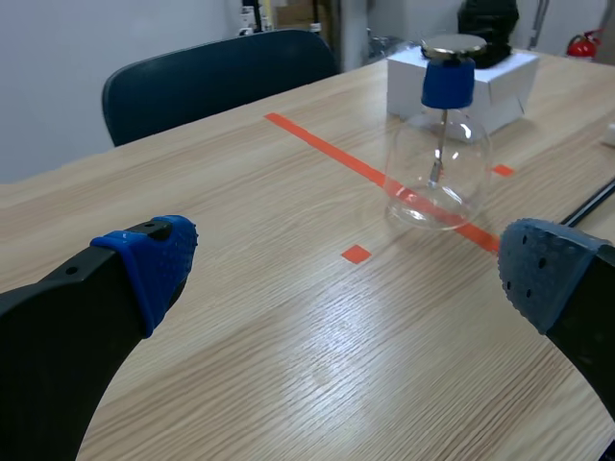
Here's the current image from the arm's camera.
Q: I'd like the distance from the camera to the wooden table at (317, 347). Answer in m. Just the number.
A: 0.267
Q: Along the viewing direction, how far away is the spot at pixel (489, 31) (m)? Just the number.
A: 2.147
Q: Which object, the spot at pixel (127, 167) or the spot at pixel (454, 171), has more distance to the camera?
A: spot at pixel (127, 167)
